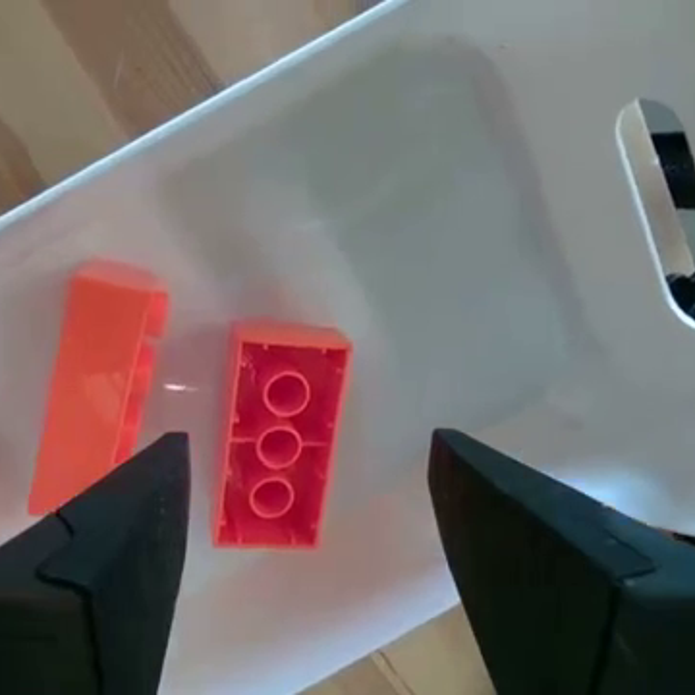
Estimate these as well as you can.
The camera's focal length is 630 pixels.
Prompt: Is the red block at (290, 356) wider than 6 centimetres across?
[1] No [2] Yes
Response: 1

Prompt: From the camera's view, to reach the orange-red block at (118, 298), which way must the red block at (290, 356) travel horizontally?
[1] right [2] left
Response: 2

